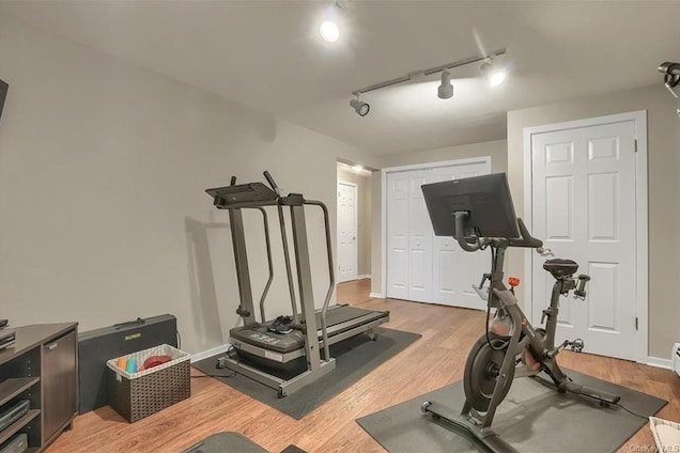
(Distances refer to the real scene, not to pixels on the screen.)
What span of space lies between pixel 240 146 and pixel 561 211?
319cm

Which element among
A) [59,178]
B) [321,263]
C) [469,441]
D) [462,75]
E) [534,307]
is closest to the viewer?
[469,441]

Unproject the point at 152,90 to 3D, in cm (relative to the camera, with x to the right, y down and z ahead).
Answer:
(-147, -107, 255)

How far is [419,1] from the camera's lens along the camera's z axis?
1768 millimetres

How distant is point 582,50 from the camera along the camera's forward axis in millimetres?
2243

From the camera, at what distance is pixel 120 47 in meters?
2.23

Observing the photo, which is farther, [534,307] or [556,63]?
[534,307]

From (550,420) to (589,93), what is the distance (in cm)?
277

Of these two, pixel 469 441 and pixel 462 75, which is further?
pixel 462 75

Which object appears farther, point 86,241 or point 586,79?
point 586,79

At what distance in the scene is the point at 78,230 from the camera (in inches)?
85.4

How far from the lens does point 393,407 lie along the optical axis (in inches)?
82.8

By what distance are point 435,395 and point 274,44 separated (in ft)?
8.69

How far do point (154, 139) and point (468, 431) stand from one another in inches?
116

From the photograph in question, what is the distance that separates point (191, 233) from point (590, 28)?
3.19 m

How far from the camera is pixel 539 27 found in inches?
78.0

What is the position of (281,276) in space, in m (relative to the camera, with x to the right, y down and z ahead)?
(-0.66, 0.56, 3.65)

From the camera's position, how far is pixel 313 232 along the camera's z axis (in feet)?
13.5

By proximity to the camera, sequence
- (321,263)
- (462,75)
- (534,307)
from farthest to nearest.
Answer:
(321,263), (534,307), (462,75)

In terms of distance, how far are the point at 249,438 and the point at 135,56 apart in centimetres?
264

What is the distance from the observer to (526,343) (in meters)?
1.91

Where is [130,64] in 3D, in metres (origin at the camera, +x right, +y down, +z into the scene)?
(-1.56, -1.21, 2.43)

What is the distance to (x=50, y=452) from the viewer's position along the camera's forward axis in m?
1.67
